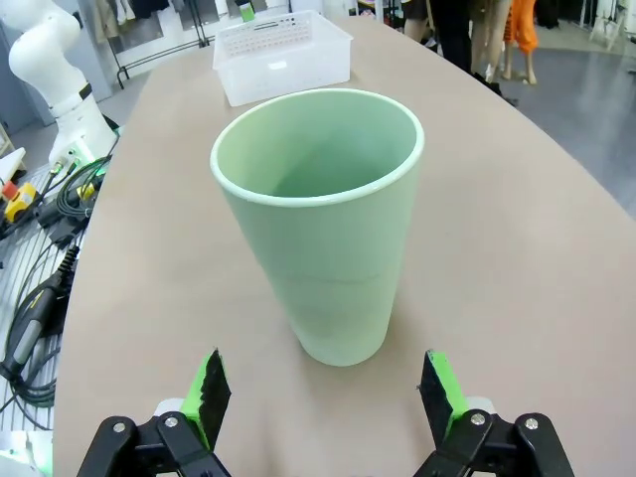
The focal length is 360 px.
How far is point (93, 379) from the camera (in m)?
0.249
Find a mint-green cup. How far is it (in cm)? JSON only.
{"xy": [314, 168], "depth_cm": 19.7}
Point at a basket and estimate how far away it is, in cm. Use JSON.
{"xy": [272, 57], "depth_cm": 46.4}
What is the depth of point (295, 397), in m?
0.229
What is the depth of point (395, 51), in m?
0.616
